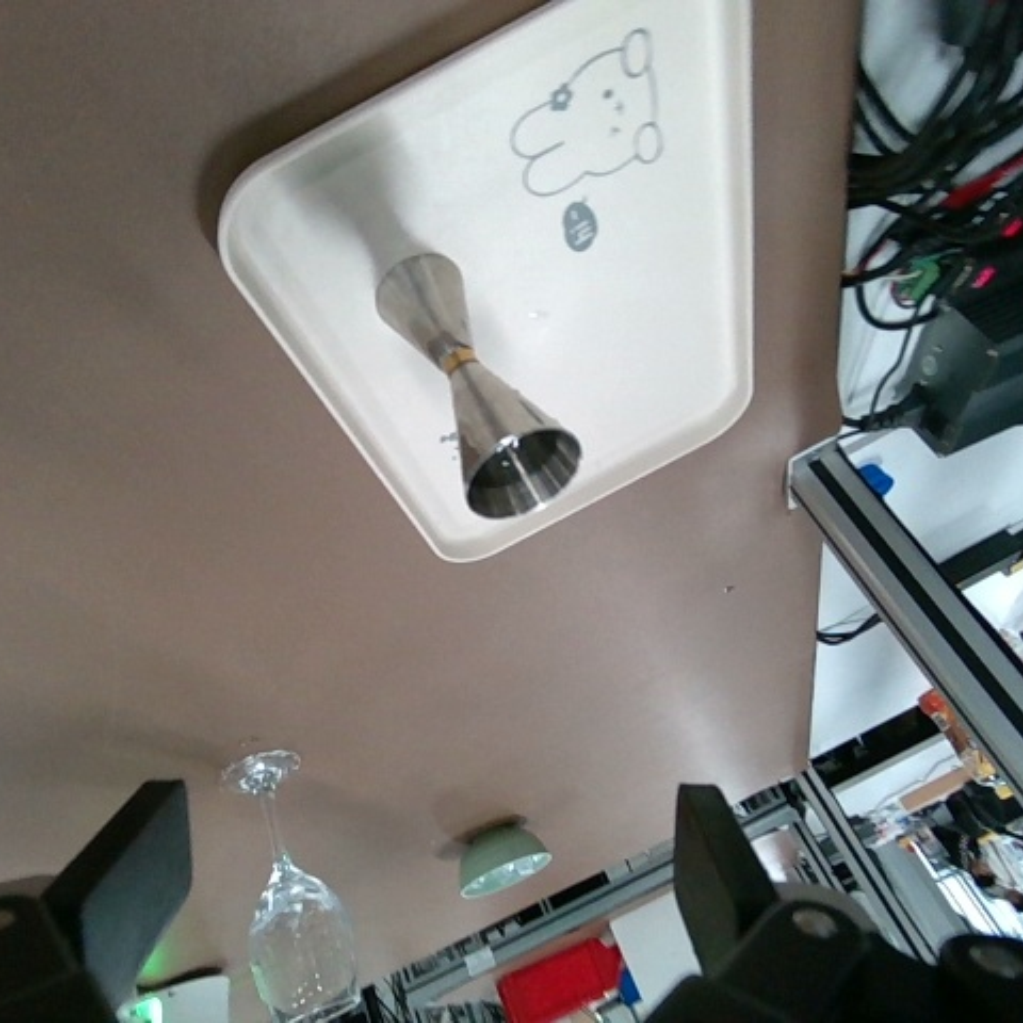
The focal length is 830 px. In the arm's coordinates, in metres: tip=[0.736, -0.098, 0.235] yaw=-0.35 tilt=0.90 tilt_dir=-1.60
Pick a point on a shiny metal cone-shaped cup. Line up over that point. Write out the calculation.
Shiny metal cone-shaped cup: pixel (516, 457)
Spot straight below the gripper: (202, 203)
Error right in the image ≈ 0.077 m
Error up in the image ≈ -0.058 m
Image right, in the arm's axes = (cos(yaw), sin(yaw)) = (cos(-0.35), sin(-0.35)) = (0.939, -0.343)
Image up, in the arm's axes = (-sin(yaw), cos(yaw)) = (0.343, 0.939)
Move = error right * image right + error up * image up = 0.077 * (0.939, -0.343) + (-0.058) * (0.343, 0.939) = (0.052, -0.081) m
Goal = tip + move = (0.736, -0.098) + (0.052, -0.081) = (0.788, -0.179) m
Length of the move = sqrt(0.052^2 + (-0.081)^2) = 0.096 m
Lined up before moving (within 0.02 m)? 0.096 >= 0.02, so no
